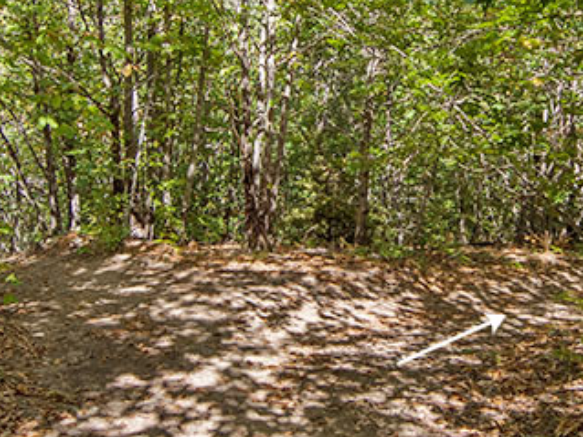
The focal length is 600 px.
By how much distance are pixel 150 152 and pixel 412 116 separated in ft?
18.7

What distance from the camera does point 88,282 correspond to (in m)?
8.97

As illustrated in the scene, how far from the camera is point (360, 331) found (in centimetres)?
715

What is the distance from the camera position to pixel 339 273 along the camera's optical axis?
9.14 meters

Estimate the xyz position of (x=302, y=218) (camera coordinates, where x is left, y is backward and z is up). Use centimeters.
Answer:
(-44, -1923, 7)

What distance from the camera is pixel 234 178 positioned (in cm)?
2179

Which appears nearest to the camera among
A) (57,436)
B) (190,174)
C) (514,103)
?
(57,436)

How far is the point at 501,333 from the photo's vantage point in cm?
708

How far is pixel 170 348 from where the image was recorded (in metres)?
6.23

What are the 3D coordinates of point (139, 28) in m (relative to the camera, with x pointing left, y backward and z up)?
(3.02, -12.41, 3.90)

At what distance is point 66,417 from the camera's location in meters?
4.85

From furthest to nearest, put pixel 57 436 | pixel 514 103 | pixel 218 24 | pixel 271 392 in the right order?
pixel 218 24 → pixel 514 103 → pixel 271 392 → pixel 57 436

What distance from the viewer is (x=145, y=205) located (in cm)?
1213

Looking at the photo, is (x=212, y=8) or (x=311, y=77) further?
(x=311, y=77)

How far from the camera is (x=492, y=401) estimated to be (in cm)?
521

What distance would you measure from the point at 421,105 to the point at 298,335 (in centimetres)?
303

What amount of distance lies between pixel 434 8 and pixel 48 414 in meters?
7.16

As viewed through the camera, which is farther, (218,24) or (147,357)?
(218,24)

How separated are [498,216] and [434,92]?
11.2 metres

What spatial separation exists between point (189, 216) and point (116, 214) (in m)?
2.33

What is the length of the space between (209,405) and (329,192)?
13782mm

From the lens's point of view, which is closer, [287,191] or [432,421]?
[432,421]

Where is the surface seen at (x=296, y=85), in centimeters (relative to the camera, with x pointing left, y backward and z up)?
(-16, -1262, 285)
